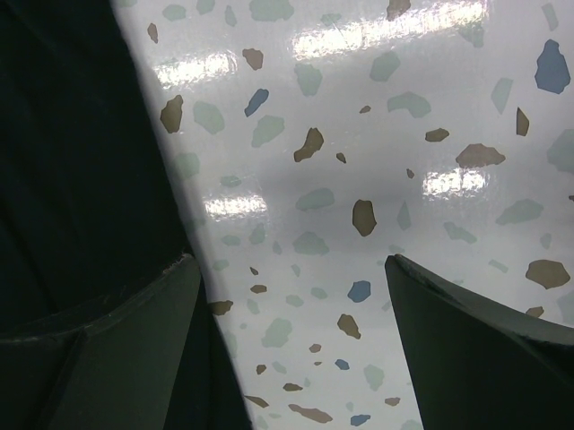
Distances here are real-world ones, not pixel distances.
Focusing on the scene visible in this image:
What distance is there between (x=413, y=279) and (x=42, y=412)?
0.102 m

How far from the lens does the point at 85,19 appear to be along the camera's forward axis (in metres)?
0.168

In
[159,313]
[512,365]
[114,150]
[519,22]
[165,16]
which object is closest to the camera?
[512,365]

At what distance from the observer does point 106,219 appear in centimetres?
20.7

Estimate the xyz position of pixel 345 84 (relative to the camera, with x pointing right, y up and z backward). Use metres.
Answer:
(0.024, 0.063, -0.164)

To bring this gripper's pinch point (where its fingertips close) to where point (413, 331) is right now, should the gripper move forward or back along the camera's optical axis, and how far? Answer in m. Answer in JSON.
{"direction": "back", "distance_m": 0.032}

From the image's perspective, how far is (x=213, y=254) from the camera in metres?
0.211

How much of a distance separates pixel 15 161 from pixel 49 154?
0.025 meters

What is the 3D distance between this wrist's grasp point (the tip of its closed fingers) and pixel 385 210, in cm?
6.3

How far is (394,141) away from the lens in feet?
0.555

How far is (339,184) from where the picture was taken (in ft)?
0.597

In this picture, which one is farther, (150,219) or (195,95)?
(150,219)

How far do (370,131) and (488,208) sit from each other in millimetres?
70

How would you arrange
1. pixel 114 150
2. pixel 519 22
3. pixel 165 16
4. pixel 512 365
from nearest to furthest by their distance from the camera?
pixel 512 365 → pixel 519 22 → pixel 165 16 → pixel 114 150

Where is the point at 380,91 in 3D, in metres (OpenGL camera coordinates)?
(0.040, 0.059, -0.162)

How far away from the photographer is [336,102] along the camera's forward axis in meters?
0.167

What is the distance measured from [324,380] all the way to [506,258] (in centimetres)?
13.5

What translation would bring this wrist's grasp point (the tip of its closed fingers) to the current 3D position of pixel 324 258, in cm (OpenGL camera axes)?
(1.8, -0.3, -5.0)

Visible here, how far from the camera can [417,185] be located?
0.175 metres

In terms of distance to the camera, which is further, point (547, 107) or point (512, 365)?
point (547, 107)

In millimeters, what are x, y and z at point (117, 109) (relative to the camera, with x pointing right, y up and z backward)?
(-93, 58, -183)

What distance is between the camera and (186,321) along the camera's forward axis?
0.135 metres

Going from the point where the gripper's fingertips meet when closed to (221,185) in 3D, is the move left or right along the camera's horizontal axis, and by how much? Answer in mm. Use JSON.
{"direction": "left", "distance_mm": 39}

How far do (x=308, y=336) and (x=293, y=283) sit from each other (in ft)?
0.128

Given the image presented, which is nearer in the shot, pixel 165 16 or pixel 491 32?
pixel 491 32

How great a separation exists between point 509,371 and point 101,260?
223 millimetres

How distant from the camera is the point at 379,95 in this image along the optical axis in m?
0.163
